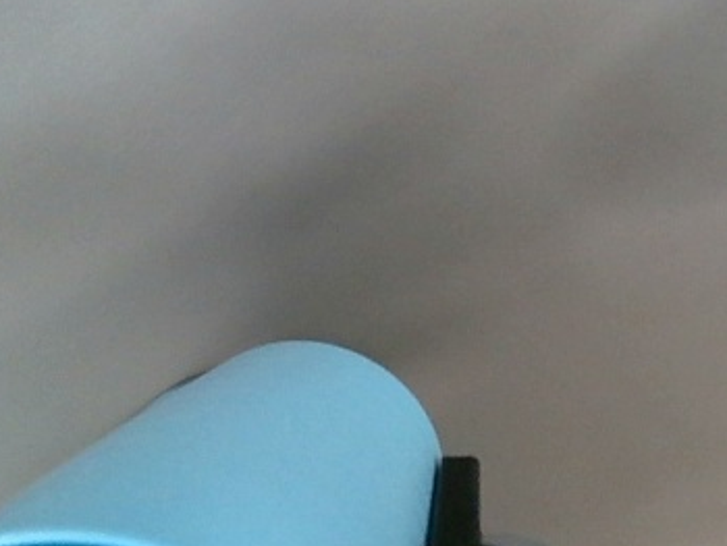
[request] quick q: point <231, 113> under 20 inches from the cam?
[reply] yep
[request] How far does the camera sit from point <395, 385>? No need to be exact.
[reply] Looks like 7 inches.
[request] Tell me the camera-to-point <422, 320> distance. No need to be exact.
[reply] That's 13 inches.
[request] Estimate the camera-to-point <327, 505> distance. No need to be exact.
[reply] 5 inches.
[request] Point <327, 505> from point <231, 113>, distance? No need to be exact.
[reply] ~8 inches
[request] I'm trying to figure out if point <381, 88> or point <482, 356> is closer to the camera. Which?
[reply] Point <381, 88>.
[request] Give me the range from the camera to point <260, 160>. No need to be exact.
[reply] Estimated at 12 inches.
